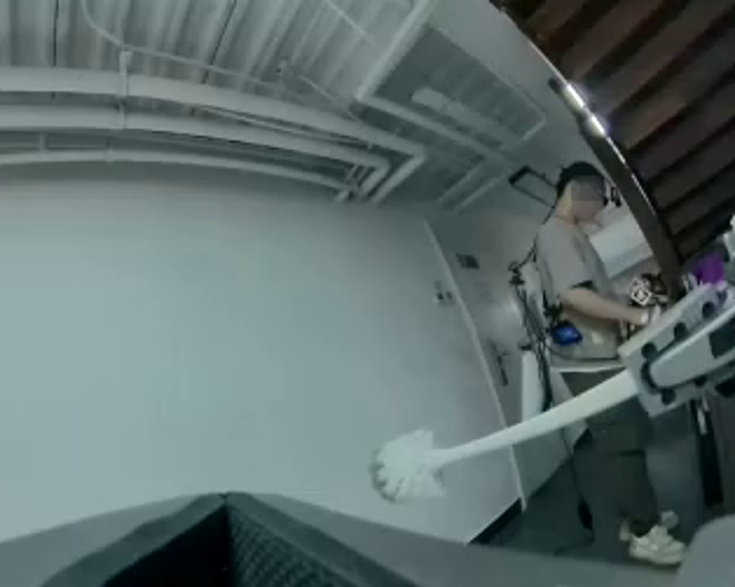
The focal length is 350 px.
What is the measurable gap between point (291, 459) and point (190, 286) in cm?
80.6

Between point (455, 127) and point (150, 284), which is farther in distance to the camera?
point (455, 127)

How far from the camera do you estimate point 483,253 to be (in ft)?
10.585

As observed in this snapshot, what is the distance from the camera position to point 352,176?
2175 millimetres

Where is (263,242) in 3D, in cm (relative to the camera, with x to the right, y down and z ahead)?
(-48.7, -25.7, 166.3)

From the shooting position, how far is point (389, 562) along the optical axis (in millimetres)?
71

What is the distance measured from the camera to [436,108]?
1.955m

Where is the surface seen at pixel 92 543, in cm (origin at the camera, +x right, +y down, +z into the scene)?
(-5.7, 5.9, 5.1)

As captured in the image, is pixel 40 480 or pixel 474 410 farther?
pixel 474 410

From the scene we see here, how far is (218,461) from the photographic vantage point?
1.066 m

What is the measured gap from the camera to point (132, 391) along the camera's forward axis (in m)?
0.964

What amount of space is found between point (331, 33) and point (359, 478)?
2011 millimetres

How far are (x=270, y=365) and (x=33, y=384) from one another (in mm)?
902

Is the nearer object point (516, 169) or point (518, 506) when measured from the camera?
point (518, 506)

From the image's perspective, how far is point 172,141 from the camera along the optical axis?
1394 millimetres

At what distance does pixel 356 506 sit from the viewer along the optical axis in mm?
1368

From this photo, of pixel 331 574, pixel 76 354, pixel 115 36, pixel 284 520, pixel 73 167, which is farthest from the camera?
pixel 73 167

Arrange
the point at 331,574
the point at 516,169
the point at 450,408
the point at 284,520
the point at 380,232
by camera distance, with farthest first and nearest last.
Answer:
1. the point at 516,169
2. the point at 380,232
3. the point at 450,408
4. the point at 284,520
5. the point at 331,574

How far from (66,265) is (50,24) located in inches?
39.31

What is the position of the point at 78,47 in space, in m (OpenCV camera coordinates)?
(-1.045, -1.076, 0.960)

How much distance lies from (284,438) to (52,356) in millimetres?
917

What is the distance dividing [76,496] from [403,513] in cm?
136.9

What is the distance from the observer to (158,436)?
0.959m
